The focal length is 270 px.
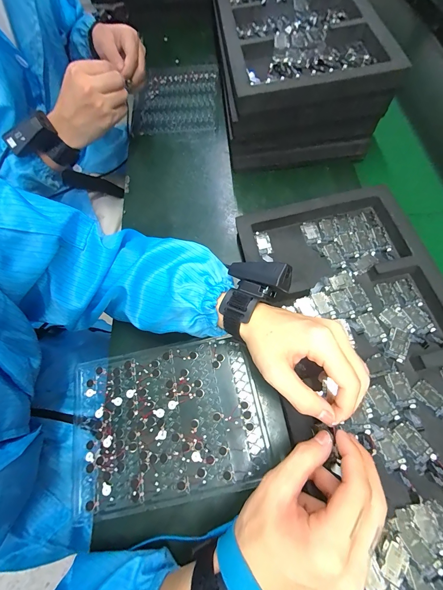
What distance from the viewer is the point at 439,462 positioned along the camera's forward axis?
0.27m

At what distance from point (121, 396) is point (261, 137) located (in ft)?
1.36

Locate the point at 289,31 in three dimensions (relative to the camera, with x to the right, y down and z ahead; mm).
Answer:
(109, -425, 439)

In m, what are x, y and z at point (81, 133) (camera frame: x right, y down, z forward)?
(-0.215, -0.248, 0.418)

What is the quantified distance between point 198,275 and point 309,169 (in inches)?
12.12

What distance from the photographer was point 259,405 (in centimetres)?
31.8

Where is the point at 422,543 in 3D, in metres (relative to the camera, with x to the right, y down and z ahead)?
(0.179, 0.222, 0.244)

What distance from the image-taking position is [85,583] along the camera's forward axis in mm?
235

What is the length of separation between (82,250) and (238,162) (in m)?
0.28

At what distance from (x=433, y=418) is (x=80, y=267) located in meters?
0.43

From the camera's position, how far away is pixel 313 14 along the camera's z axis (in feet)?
1.47

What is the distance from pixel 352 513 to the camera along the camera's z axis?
17.7 centimetres

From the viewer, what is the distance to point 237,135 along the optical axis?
0.41 meters

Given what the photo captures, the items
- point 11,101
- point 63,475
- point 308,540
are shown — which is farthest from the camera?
point 11,101

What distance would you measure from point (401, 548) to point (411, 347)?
190 millimetres

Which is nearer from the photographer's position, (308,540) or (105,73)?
(308,540)

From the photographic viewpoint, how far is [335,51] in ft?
1.31

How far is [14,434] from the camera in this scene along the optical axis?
0.27m

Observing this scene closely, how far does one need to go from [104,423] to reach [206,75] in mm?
688

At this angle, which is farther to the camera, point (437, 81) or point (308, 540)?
point (437, 81)

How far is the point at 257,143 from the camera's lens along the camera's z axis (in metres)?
0.42

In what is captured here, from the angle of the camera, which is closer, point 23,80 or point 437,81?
point 23,80

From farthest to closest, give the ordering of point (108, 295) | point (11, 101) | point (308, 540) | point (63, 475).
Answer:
point (11, 101)
point (63, 475)
point (108, 295)
point (308, 540)
